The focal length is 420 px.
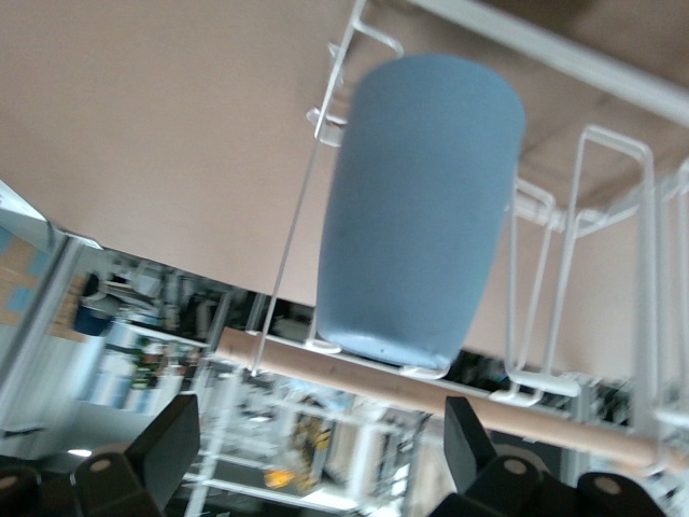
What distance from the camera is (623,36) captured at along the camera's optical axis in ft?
0.62

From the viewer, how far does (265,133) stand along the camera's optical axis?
0.33m

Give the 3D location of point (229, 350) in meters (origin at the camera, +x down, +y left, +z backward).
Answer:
(0.037, 0.050, -0.178)

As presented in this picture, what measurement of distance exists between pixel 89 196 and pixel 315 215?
1.100ft

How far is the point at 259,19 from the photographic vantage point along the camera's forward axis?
22.7cm

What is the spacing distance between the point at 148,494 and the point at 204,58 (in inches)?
10.10

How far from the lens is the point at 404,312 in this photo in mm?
135

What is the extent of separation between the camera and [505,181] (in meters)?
0.15

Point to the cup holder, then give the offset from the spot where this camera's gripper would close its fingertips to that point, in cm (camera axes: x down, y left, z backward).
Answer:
(647, 280), offset (-5.3, -17.5, -6.2)

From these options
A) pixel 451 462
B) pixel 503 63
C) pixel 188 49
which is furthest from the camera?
pixel 188 49

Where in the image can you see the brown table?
(162, 119)

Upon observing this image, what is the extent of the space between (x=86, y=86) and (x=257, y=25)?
7.06 inches

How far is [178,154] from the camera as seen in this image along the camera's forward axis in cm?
39.3

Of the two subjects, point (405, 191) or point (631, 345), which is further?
point (631, 345)

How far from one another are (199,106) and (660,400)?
336 mm

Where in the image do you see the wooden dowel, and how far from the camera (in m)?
(366, 377), 0.190 m

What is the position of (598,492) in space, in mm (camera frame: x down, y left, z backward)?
(51, -56, -93)

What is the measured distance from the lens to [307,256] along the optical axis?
0.59 metres

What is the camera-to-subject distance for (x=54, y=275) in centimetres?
76.8

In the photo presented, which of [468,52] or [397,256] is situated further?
[468,52]
